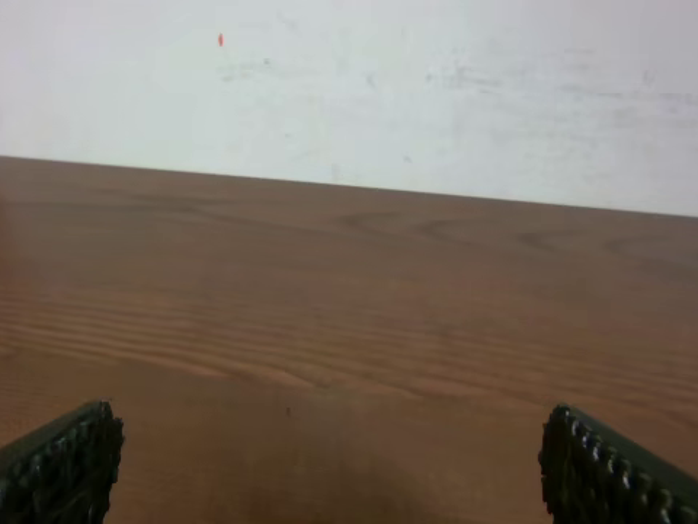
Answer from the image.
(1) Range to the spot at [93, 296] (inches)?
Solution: 15.3
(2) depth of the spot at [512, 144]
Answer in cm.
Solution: 57.6
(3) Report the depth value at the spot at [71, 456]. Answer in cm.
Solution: 7.8
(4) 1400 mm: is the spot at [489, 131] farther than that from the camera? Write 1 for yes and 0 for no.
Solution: 0
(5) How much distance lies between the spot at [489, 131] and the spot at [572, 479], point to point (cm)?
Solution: 53.8
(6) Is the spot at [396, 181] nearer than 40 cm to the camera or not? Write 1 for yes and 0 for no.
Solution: 0
